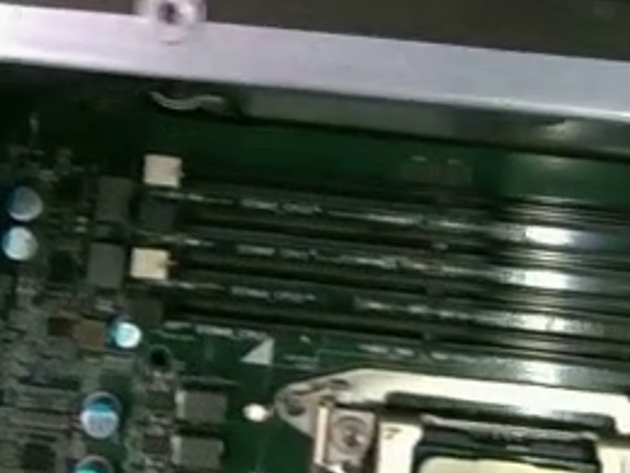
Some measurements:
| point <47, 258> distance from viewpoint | 21.6 cm |
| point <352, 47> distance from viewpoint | 8.2 cm |
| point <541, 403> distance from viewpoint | 23.4 cm |
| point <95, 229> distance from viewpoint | 21.7 cm |
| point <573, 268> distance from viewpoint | 23.5 cm |
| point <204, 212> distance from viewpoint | 21.8 cm |
